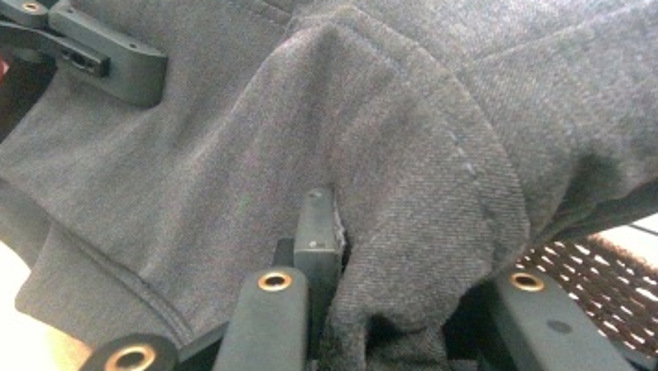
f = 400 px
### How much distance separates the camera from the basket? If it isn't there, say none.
9.7in.

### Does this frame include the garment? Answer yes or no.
Yes.

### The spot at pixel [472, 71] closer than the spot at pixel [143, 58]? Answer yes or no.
Yes.

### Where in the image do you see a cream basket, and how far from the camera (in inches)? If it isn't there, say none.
none

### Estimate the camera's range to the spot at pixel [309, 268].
2.9in.

